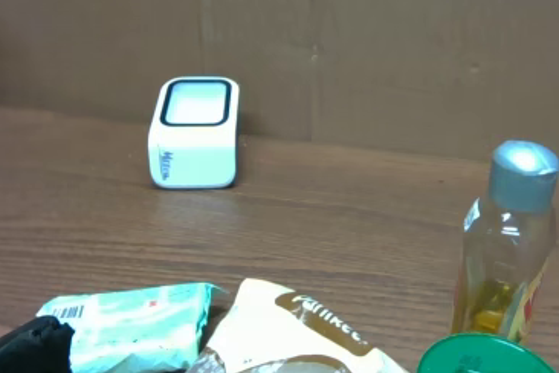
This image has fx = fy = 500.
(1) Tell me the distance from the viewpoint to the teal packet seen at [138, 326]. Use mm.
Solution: 312 millimeters
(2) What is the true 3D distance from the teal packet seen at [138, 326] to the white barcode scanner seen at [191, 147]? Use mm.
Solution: 228 millimeters
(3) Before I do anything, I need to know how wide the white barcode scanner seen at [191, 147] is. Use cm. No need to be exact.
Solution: 9 centimeters
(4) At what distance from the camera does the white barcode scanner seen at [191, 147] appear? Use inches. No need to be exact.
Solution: 20 inches
